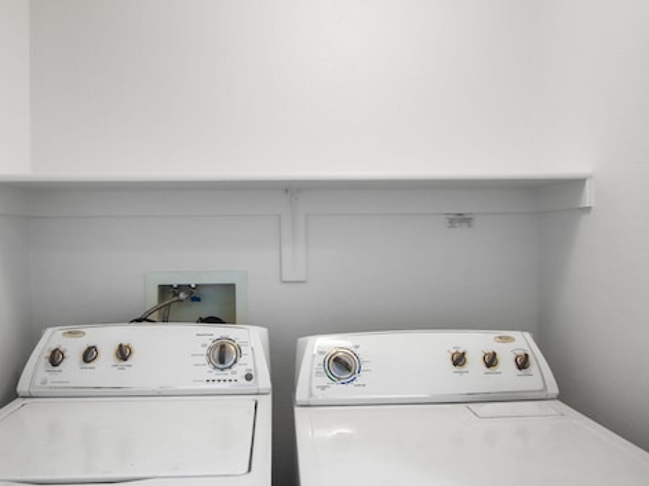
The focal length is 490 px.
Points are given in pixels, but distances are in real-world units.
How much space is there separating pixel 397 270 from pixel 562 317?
53 cm

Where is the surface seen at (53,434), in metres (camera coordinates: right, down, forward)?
(-0.59, 0.42, 1.03)

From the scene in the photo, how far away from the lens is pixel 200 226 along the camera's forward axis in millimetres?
1617

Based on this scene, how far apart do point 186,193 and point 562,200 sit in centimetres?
118

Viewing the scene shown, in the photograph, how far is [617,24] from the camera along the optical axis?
1271 millimetres

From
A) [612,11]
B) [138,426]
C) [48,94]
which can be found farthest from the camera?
[48,94]

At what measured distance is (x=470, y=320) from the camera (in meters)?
1.72

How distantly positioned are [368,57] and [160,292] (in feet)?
3.50

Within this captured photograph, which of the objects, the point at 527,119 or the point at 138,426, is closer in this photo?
the point at 138,426

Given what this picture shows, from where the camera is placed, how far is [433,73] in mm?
1664

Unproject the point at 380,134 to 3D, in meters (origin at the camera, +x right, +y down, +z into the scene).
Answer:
(0.19, -0.37, 1.66)

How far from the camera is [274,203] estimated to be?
1619mm

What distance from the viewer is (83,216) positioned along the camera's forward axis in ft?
5.18

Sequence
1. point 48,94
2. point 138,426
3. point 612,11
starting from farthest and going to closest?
point 48,94 > point 612,11 > point 138,426

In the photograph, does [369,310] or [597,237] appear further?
[369,310]

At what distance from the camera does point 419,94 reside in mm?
1662

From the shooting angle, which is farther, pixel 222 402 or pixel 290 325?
pixel 290 325

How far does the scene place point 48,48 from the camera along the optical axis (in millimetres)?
1560

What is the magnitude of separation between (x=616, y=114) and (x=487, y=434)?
87cm

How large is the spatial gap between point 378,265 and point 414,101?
57 centimetres

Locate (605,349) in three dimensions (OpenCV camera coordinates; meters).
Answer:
(0.76, 0.29, 1.35)

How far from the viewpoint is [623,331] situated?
4.20ft

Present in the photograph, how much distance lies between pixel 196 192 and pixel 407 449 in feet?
3.37
